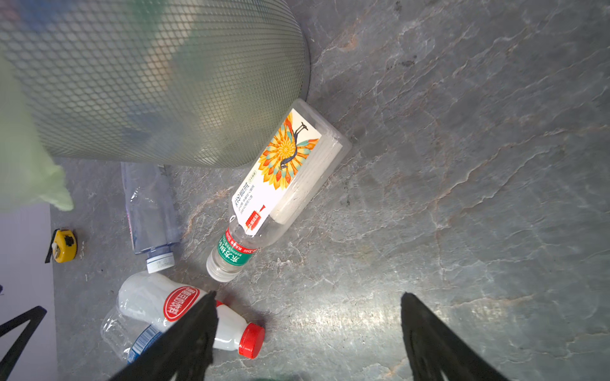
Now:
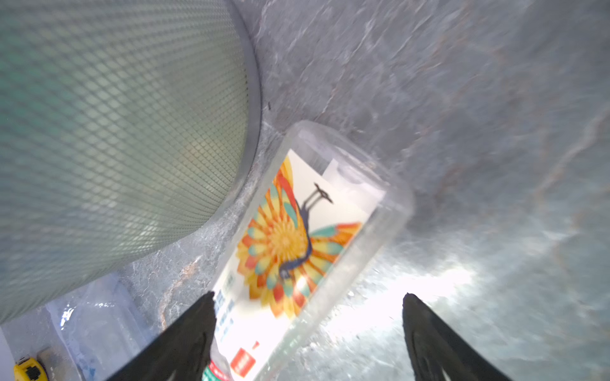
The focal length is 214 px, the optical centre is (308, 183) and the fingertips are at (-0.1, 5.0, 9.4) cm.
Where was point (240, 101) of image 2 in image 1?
[292, 96]
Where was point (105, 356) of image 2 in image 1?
[151, 232]
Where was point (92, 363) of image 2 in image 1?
[139, 234]
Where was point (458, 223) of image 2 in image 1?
[393, 205]
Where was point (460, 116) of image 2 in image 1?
[410, 147]
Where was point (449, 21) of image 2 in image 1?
[418, 95]
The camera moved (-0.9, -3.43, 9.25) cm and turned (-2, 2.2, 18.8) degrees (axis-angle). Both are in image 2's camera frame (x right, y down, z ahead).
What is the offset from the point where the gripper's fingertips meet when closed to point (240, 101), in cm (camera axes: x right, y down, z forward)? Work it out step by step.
Same point in image 1: (292, 96)
Lens distortion: small, but non-square pixels can throw off triangulation
Depth by eye ≈ 13.9 cm
Right of the camera ≈ -4.4 cm
Down from the camera ≈ -5.0 cm
From the fingertips = (right, down, depth) - fingertips = (-4.4, -5.0, 13.9) - (-0.1, 5.0, 9.4) = (-4.3, -10.0, 4.5) cm
Would the fingertips close on that exact spot? no
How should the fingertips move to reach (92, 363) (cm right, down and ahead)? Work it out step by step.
Same point in image 1: (139, 234)
Lens distortion: small, but non-square pixels can throw off triangulation
Depth by eye ≈ 20.4 cm
Right of the camera ≈ -20.6 cm
Down from the camera ≈ 16.1 cm
From the fingertips = (right, down, depth) - fingertips = (-20.6, 16.1, 20.4) - (-0.1, 5.0, 9.4) = (-20.5, 11.1, 11.0) cm
Would the fingertips close on that exact spot? no
